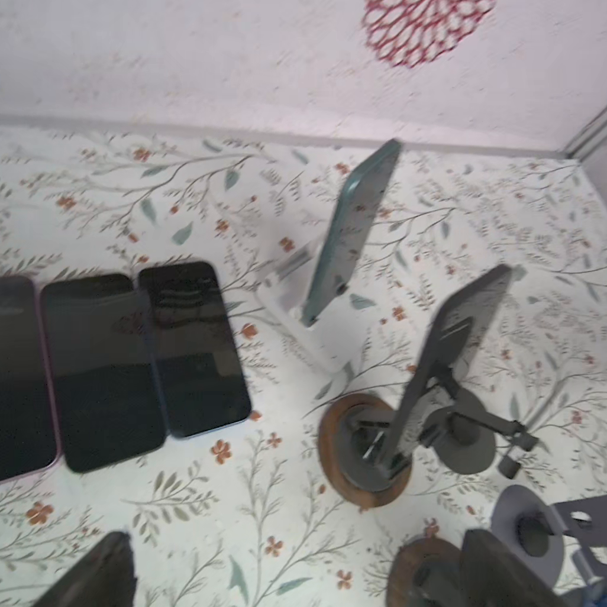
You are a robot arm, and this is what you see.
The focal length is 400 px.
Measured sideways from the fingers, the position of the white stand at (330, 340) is 31 mm to the right.
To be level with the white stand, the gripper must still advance 281 mm.
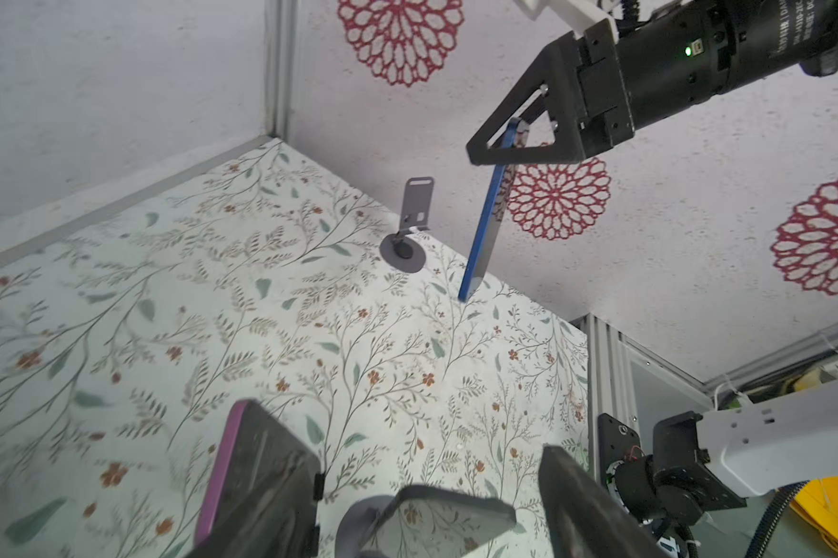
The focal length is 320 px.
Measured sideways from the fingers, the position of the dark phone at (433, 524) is 4 mm to the right.
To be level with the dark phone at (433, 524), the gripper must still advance 52 mm.
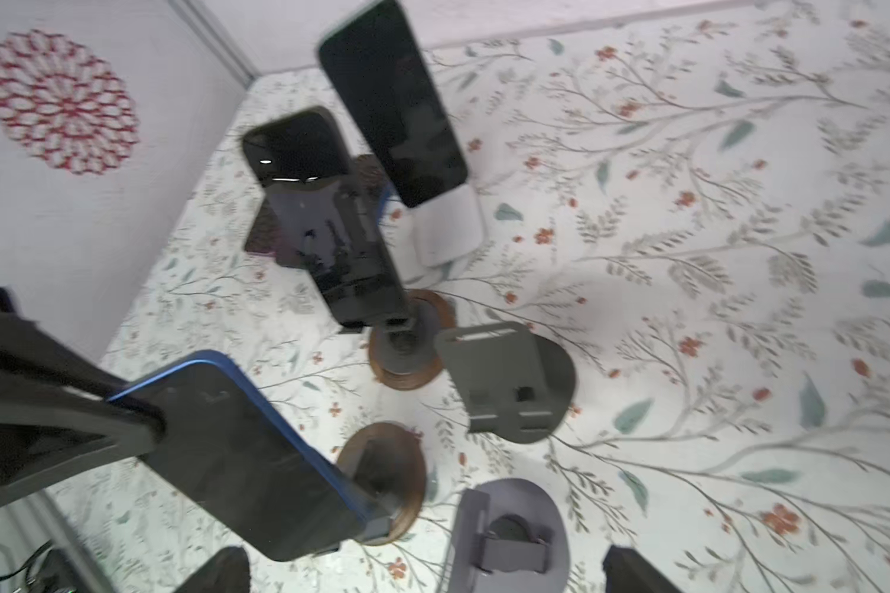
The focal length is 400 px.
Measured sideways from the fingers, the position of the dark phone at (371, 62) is 38 mm to the left.
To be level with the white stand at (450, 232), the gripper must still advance 333 mm.
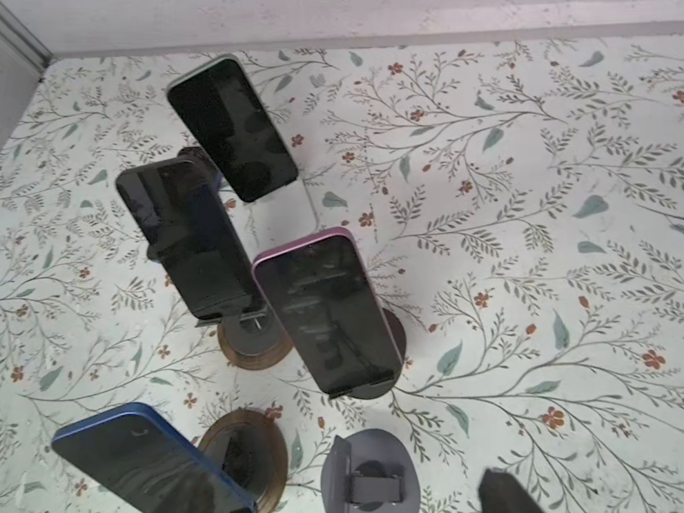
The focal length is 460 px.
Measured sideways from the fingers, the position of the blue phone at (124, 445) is 139 mm to the left.
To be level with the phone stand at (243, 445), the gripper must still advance 233 mm.
